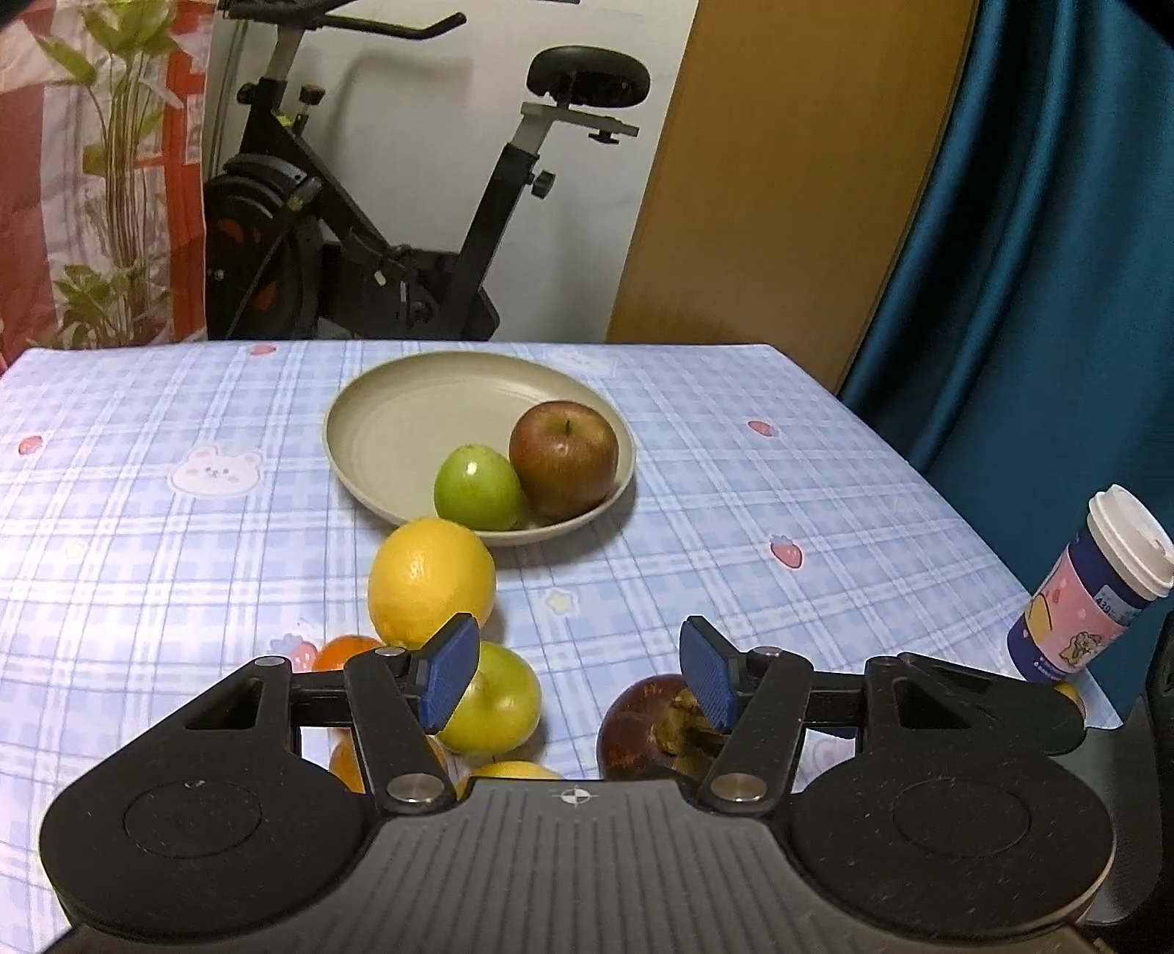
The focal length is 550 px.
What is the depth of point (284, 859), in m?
0.043
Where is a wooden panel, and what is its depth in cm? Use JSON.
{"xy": [793, 175], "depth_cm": 49.8}
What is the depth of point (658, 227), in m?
0.570
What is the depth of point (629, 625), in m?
0.269
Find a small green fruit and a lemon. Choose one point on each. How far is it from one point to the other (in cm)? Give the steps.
Small green fruit: at (478, 487), depth ≈ 26.3 cm
Lemon: at (430, 579), depth ≈ 20.5 cm
Offset across the image ≈ 3.7 cm
Depth offset = 26.3 - 20.5 = 5.8 cm
Straight-line distance = √(offset across the image² + depth offset²) = √(3.7² + 5.8²) = 6.9 cm
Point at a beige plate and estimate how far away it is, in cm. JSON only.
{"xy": [382, 434], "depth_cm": 33.0}
